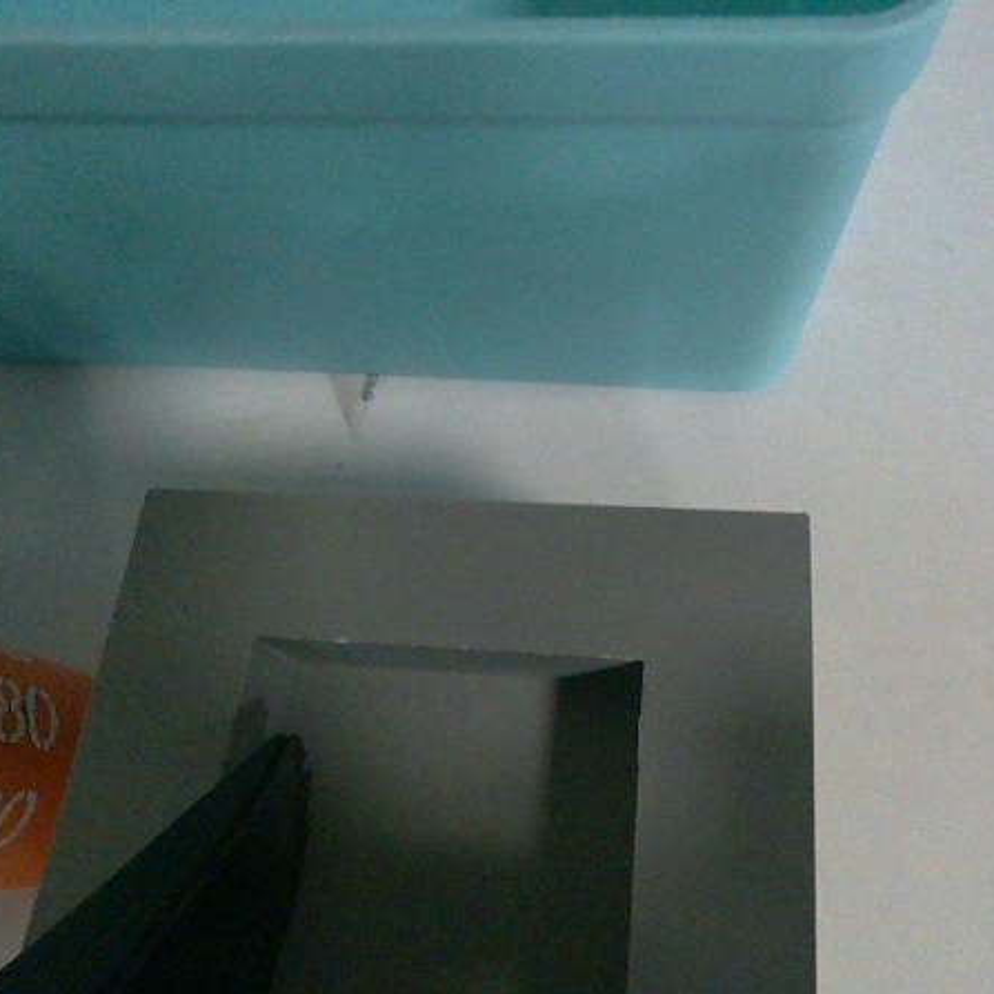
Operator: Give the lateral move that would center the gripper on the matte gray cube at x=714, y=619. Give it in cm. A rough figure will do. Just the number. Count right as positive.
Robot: +1
